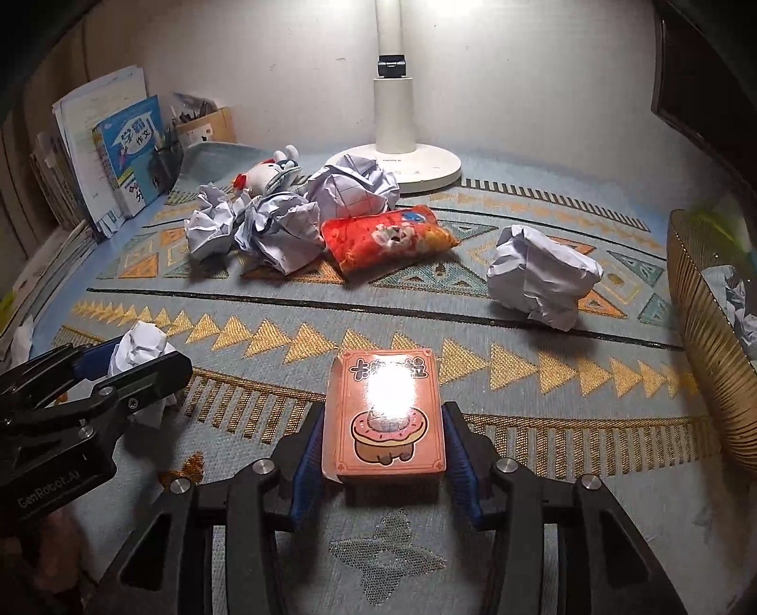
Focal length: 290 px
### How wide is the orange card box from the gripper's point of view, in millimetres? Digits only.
44

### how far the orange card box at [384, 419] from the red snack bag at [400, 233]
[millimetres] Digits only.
121

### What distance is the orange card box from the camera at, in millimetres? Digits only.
106

